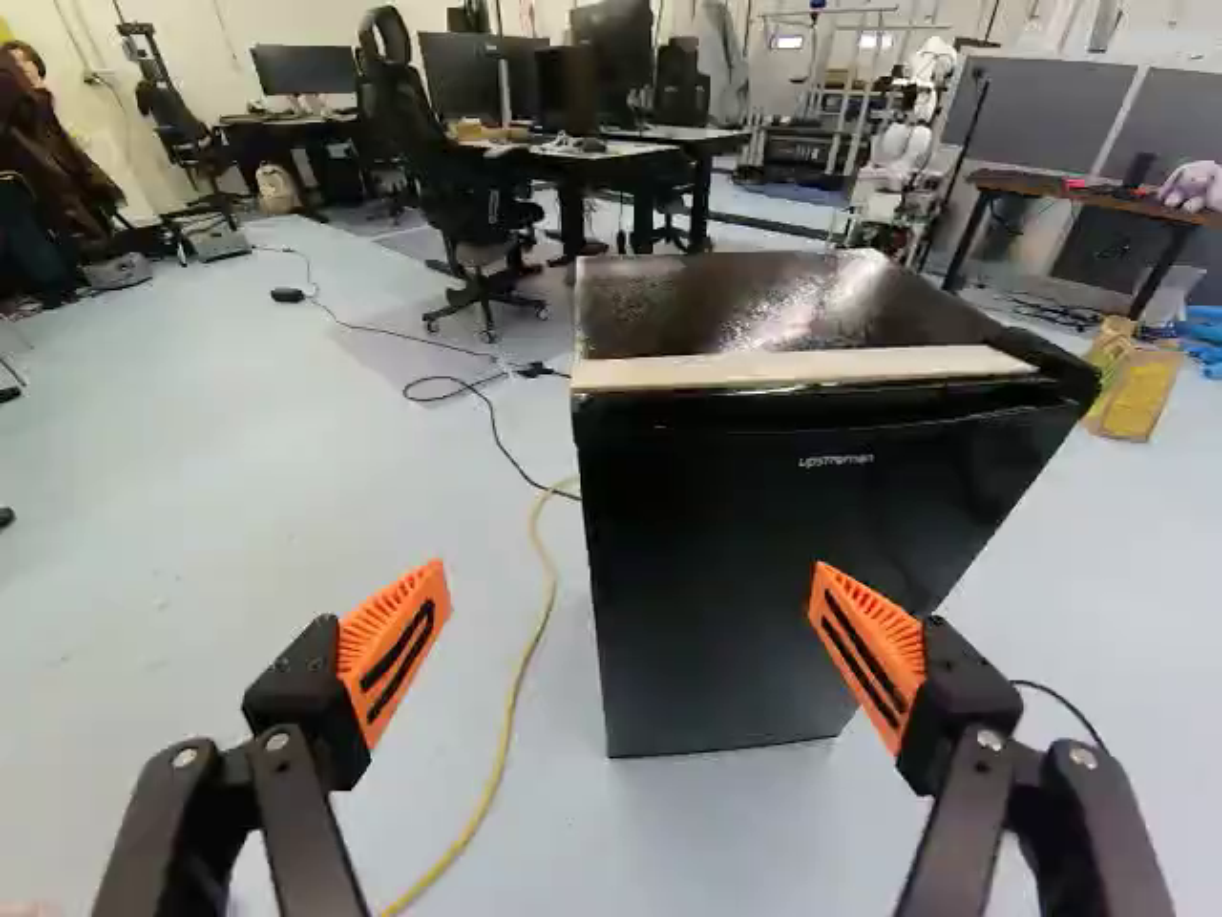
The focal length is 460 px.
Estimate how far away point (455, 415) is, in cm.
180.4
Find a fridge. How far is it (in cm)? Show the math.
Pixel: (764, 575)
Endpoints: (582, 509), (1025, 491)
Size in pixels = sqrt((1025 - 582)**2 + (509 - 491)**2) = 443 px
True size ~ 45.8 cm
Depth = focal length * true size / size in pixels = 460 * 45.8 / 443 = 47.6 cm
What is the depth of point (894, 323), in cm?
49.1
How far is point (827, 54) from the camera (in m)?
4.71
